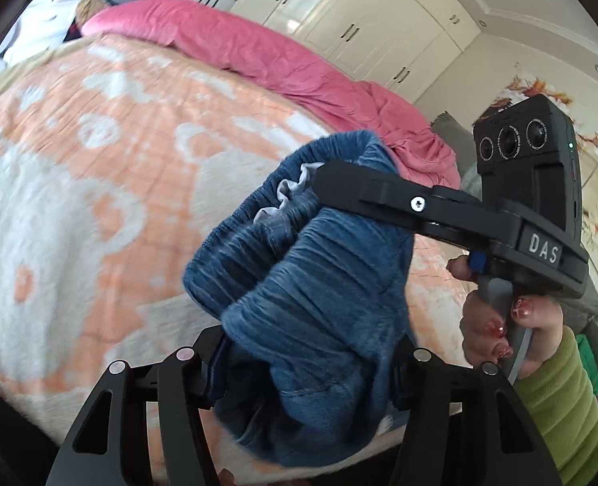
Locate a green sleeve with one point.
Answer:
(563,401)

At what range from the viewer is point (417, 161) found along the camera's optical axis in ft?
2.806

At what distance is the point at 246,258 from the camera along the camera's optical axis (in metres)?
0.107

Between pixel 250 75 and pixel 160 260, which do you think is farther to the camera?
pixel 250 75

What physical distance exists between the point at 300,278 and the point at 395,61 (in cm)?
302.5

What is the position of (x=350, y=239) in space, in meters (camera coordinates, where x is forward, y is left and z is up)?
(0.089, -0.019, 0.001)

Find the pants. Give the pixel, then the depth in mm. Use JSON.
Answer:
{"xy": [307, 286], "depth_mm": 86}

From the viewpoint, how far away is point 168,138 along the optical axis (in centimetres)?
25.3

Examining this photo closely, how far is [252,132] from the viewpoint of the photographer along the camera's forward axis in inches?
15.42

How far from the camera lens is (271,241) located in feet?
0.347

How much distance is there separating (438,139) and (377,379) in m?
1.184

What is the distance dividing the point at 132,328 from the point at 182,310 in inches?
1.57

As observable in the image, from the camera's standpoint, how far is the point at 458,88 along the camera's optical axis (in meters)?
1.861

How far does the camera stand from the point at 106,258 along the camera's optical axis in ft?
0.445

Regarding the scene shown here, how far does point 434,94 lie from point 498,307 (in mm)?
3100

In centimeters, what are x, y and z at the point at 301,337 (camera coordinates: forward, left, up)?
(8.4, -0.1, -3.4)

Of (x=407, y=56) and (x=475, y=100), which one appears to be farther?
(x=407, y=56)

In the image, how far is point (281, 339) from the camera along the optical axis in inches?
3.26

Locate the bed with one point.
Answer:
(87, 174)

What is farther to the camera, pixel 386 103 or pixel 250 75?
pixel 386 103

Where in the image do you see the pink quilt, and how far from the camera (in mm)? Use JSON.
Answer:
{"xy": [267, 54], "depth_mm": 614}
